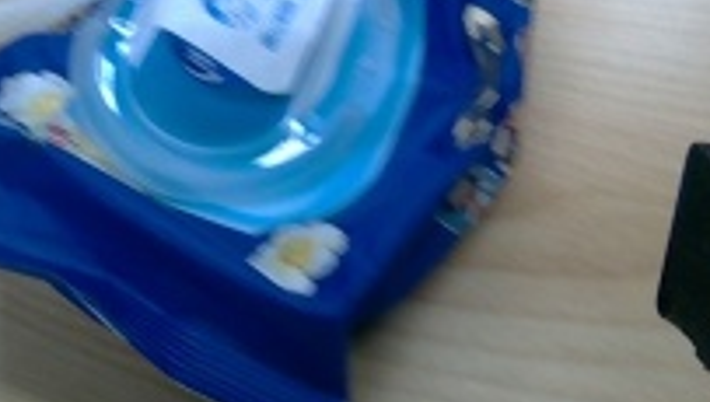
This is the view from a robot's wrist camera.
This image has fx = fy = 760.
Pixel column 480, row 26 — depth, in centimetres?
About 21.2 cm.
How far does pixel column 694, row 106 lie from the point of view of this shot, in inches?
That's 8.8 in.
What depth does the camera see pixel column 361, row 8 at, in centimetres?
I'd estimate 21.2 cm.
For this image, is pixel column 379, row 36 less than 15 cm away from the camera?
No
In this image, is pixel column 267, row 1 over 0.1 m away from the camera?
Yes
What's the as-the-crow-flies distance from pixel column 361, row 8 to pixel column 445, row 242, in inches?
roughly 2.8 in
